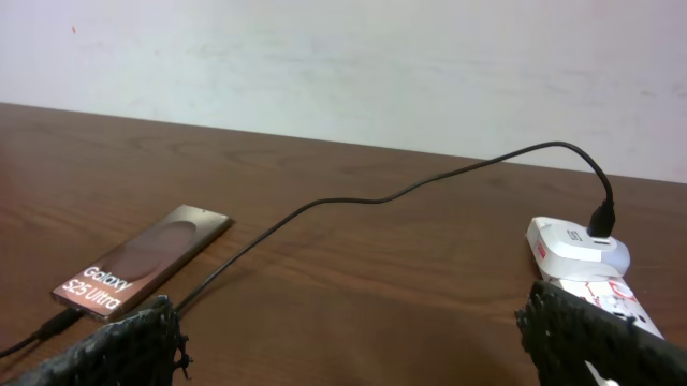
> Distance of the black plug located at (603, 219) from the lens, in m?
0.305 m
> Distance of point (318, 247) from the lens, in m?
0.376 m
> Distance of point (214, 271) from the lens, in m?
0.340 m
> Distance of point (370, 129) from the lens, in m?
0.612 m
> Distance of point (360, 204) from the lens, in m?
0.452 m
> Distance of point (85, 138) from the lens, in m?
0.611 m
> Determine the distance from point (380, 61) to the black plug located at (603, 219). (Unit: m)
0.375 m
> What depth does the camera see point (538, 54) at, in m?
0.495 m
